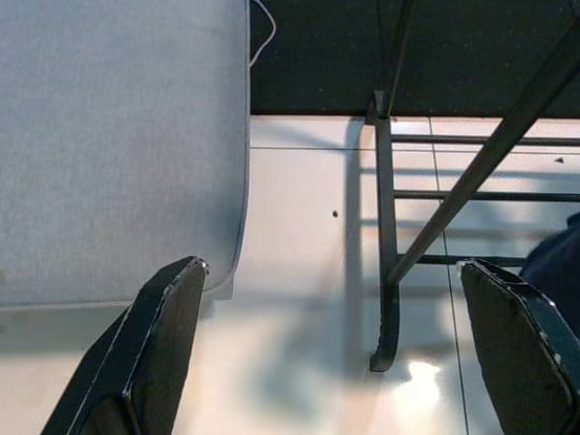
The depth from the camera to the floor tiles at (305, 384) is 67 centimetres.
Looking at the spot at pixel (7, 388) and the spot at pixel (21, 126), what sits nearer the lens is the spot at pixel (21, 126).
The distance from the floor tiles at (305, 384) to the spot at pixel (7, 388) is 46 centimetres.
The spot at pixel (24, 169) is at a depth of 42 centimetres.
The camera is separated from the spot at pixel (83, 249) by 39 centimetres.
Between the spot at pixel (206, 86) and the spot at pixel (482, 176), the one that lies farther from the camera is the spot at pixel (206, 86).
